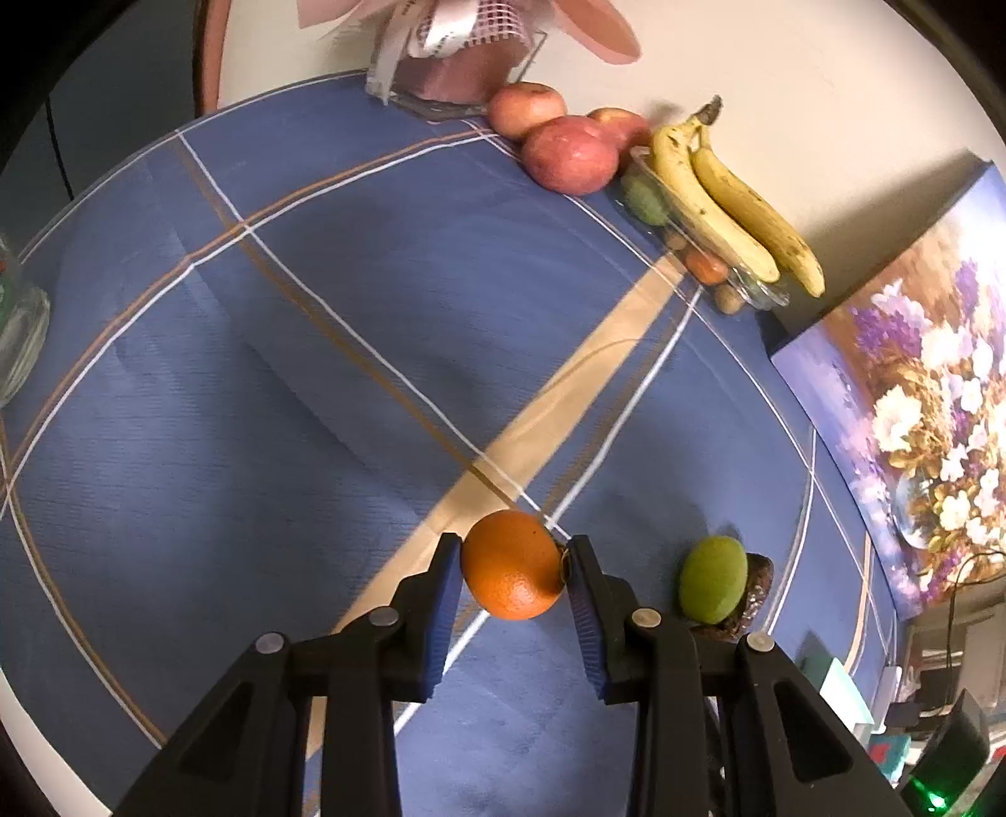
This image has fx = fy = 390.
I want to know how far the orange at (x=511, y=569) is from the camera. Roughly is fine. 4 inches
check: width of the orange at (x=511, y=569) < 2 inches? yes
Estimate the real-world distance between the green fruit at (x=714, y=574) and the orange at (x=511, y=569). Roughly is fine. 5 inches
